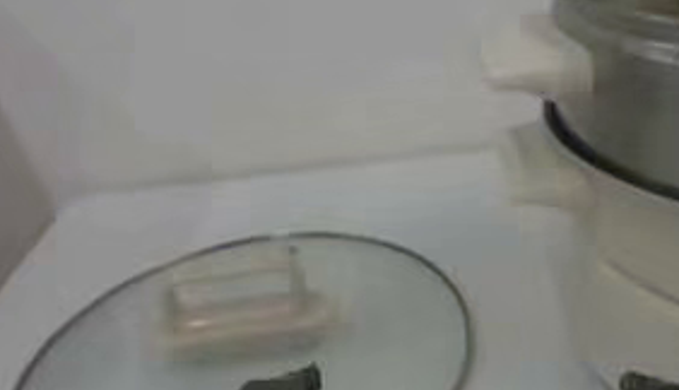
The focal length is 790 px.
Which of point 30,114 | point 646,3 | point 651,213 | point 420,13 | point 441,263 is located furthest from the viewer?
point 30,114

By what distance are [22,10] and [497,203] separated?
1.404 ft

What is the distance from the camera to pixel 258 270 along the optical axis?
49.6cm

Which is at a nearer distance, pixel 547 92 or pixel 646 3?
pixel 547 92

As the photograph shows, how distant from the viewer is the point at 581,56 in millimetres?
324

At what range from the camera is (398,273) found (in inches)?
21.83

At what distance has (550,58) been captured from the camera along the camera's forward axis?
33.2cm

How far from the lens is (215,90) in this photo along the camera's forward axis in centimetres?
72.5

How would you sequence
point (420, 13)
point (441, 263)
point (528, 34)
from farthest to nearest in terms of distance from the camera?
1. point (420, 13)
2. point (441, 263)
3. point (528, 34)

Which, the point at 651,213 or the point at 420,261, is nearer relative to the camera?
the point at 651,213

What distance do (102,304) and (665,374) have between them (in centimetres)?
39.3

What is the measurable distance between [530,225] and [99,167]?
409 mm

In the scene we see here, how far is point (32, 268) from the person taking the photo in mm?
657

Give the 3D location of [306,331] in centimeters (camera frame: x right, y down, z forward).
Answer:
(-1.9, 8.6, 51.2)

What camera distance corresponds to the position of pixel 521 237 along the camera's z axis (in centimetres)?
57.4

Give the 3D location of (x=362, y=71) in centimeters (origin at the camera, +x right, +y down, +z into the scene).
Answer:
(2.3, -10.9, 70.5)

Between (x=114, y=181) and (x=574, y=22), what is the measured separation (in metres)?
0.54

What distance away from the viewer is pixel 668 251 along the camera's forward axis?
1.054 feet

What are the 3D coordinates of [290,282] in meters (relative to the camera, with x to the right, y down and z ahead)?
(-0.028, 0.054, 0.498)

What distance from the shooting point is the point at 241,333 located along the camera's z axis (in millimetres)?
485

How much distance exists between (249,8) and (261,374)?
334 millimetres

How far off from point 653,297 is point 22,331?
0.43 m

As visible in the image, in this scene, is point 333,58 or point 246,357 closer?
point 246,357
